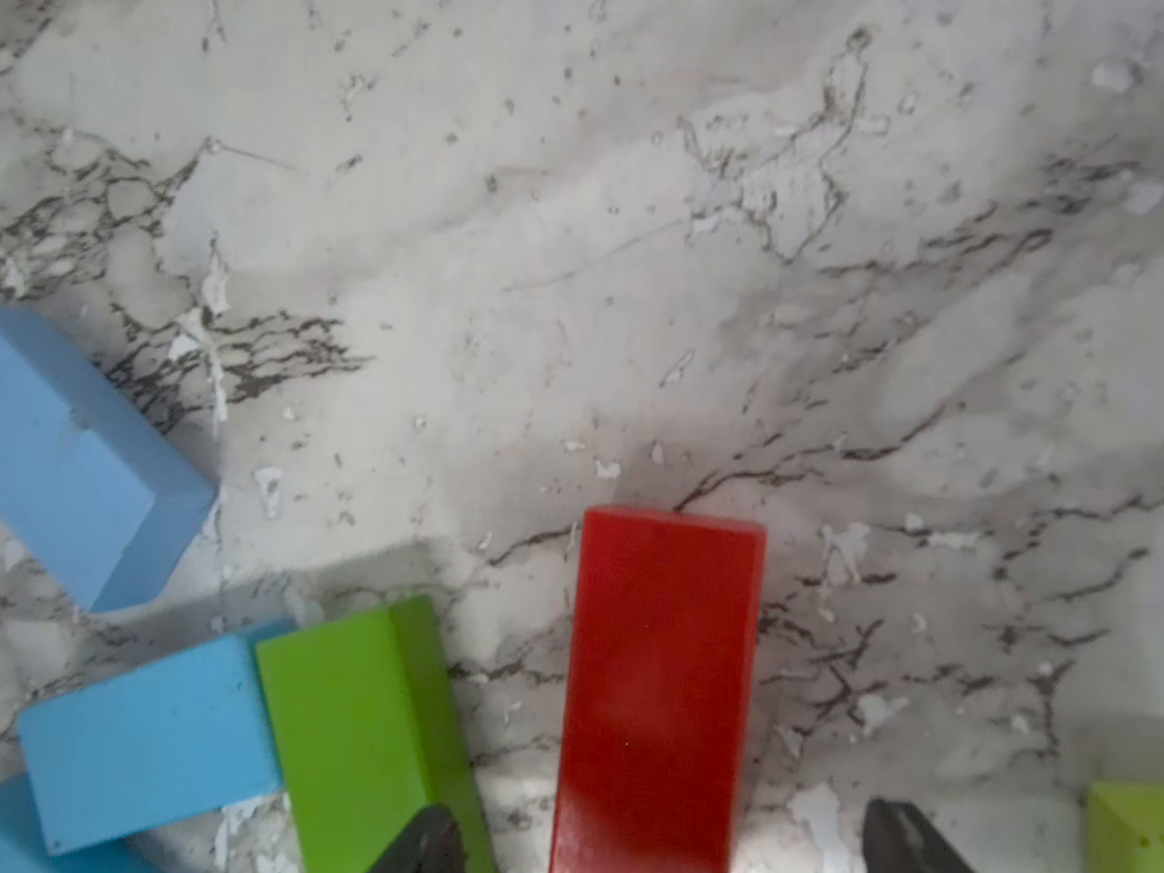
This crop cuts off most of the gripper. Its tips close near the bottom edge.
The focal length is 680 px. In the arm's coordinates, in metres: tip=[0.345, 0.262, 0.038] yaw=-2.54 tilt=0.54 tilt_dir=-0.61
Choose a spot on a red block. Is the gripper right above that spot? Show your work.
Red block: at (659, 701)
Spot straight below the gripper: (670, 806)
Offset right in the image ≈ -0.001 m
Offset up in the image ≈ 0.016 m
Image right, in the arm's axes = (cos(yaw), sin(yaw)) = (cos(-2.54), sin(-2.54)) = (-0.824, -0.566)
Image up, in the arm's axes = (-sin(yaw), cos(yaw)) = (0.566, -0.824)
Move = offset right × image right + offset up × image up = -0.001 × (-0.824, -0.566) + 0.016 × (0.566, -0.824) = (0.010, -0.013) m
New position = tip + move = (0.345, 0.262) + (0.010, -0.013) = (0.355, 0.249) m
Distance to move = √(0.010² + (-0.013)²) = 0.016 m
Lined up (within 0.02 m)? 0.016 < 0.02, so yes
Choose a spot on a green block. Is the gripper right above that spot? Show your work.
Green block: at (356, 734)
Spot straight below the gripper: (670, 806)
Offset right in the image ≈ -0.057 m
Offset up in the image ≈ 0.006 m
Image right, in the arm's axes = (cos(yaw), sin(yaw)) = (cos(-2.54), sin(-2.54)) = (-0.824, -0.566)
Image up, in the arm's axes = (-sin(yaw), cos(yaw)) = (0.566, -0.824)
Move = offset right × image right + offset up × image up = -0.057 × (-0.824, -0.566) + 0.006 × (0.566, -0.824) = (0.050, 0.027) m
New position = tip + move = (0.345, 0.262) + (0.050, 0.027) = (0.395, 0.289) m
Distance to move = √(0.050² + 0.027²) = 0.057 m
Lined up (within 0.02 m)? 0.057 ≥ 0.02, so no
